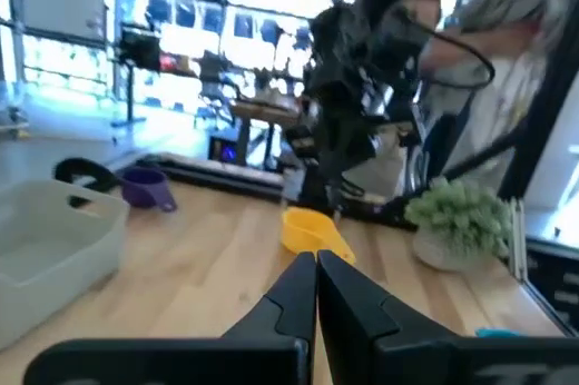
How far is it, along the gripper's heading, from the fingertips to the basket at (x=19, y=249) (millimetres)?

280 millimetres

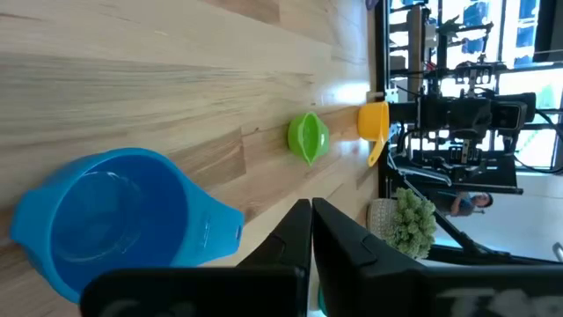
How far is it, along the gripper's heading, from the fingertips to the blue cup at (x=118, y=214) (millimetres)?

33 millimetres

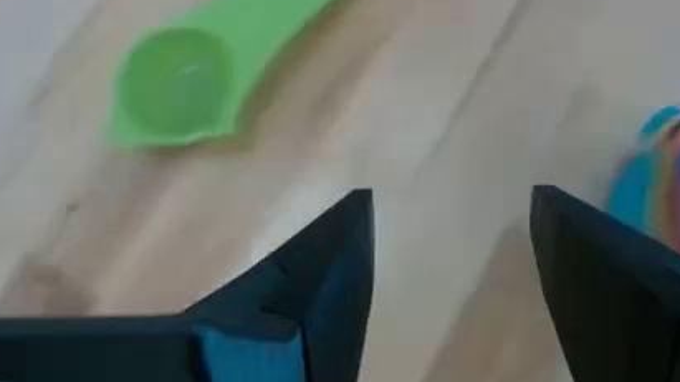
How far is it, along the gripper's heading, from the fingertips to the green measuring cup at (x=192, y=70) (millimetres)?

129 millimetres

